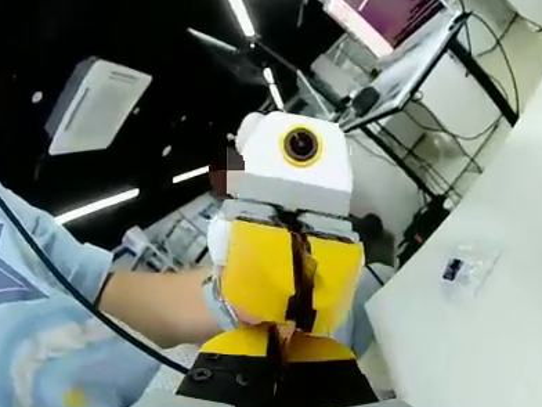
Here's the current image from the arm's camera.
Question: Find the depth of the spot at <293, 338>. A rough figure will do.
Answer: roughly 94 mm

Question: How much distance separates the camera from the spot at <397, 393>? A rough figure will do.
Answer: roughly 179 mm

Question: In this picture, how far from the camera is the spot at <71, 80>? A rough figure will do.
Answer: roughly 1765 mm

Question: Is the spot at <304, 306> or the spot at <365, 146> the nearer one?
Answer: the spot at <304, 306>

